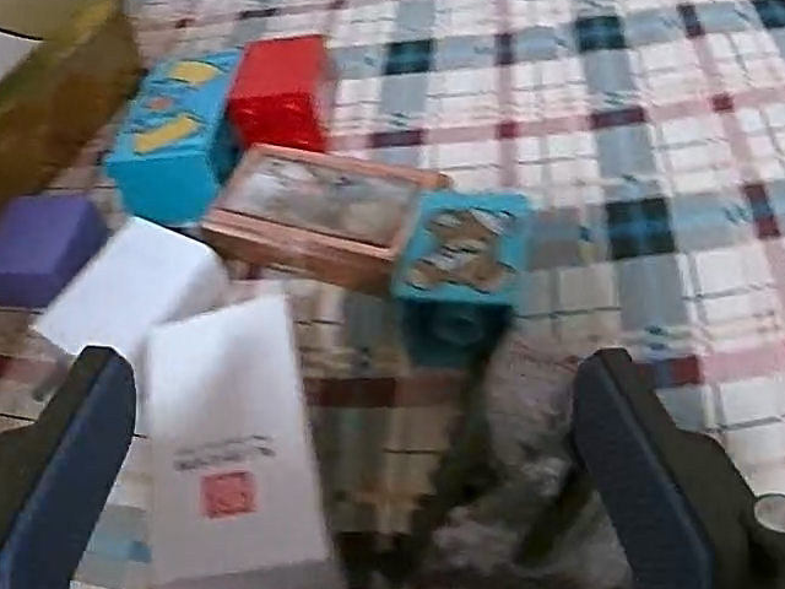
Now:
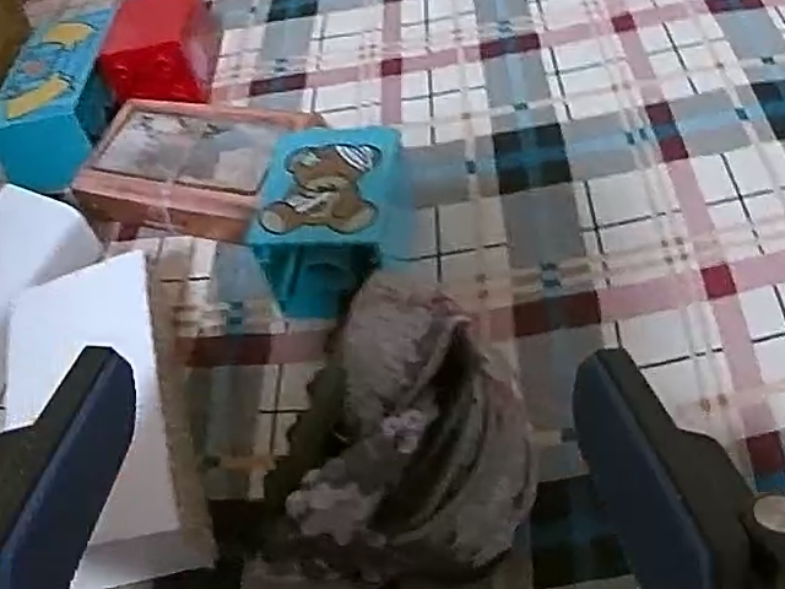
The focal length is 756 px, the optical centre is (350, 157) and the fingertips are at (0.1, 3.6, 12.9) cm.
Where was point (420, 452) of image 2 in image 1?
[558, 495]
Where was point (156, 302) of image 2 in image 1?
[297, 346]
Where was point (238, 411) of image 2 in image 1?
[367, 450]
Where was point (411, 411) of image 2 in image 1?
[552, 459]
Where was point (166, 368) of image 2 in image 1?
[302, 408]
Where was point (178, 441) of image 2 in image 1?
[314, 476]
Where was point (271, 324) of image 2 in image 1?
[399, 370]
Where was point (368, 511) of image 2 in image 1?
[513, 546]
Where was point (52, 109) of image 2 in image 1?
[182, 148]
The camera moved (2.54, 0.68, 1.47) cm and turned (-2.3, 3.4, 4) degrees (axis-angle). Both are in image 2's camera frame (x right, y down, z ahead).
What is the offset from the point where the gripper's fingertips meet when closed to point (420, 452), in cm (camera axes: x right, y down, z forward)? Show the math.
In image 1: (558, 495)
Lens distortion: too large to triangulate
Depth by eye ≈ 12.7 cm
Right of the camera ≈ 1.2 cm
Down from the camera ≈ 5.2 cm
From the fingertips = (right, down, depth) - fingertips = (1.2, 5.2, 12.7) - (0.1, 3.6, 12.9) = (1.1, 1.6, -0.2) cm
Between the fingers? maybe
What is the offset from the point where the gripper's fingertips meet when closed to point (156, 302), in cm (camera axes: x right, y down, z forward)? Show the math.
In image 1: (297, 346)
Lens distortion: small
With the camera's turn undone = (297, 346) rotated by (2.3, -3.4, -4) degrees = (265, 320)
Parallax in x = 265 - 156 = 109 px
Pixels from centre = 265 - 350 = -85 px
Depth = (focal length · move right - pixels from centre · move ahead) / parallax = (756 · 2.54 - (-85) · 1.47) / 109 = (1920.24 - (-124.95)) / 109 = 2045.19 / 109 = 18.8 cm
Right of the camera ≈ -5.0 cm
Down from the camera ≈ 3.7 cm
From the fingertips = (right, down, depth) - fingertips = (-5.0, 3.7, 18.8) - (0.1, 3.6, 12.9) = (-5.1, 0.1, 5.9) cm
Between the fingers? no
